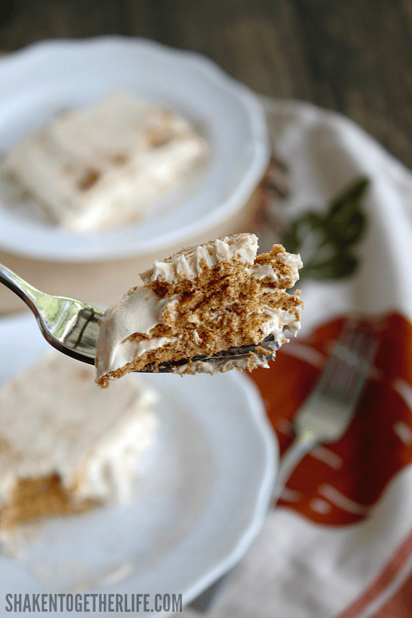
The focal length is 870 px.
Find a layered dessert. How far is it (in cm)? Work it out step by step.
Location: (203, 312)
Opposite edges: (96, 355), (298, 277)
Span in the image = sqrt((298 - 96)^2 + (355 - 277)^2) = 217 px
Actual span ≈ 6.1 cm
Depth = focal length * actual span / span in the image = 870 * 6.1 / 217 = 24.5 cm
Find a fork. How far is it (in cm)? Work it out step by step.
Location: (318, 417)
Opposite edges: (202, 612), (371, 328)
Span in the image = sqrt((371 - 202)^2 + (612 - 328)^2) = 330 px
Actual span ≈ 13.8 cm
Depth = focal length * actual span / span in the image = 870 * 13.8 / 330 = 36.4 cm
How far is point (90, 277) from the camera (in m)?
0.40
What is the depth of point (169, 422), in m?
0.35
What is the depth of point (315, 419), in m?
0.36
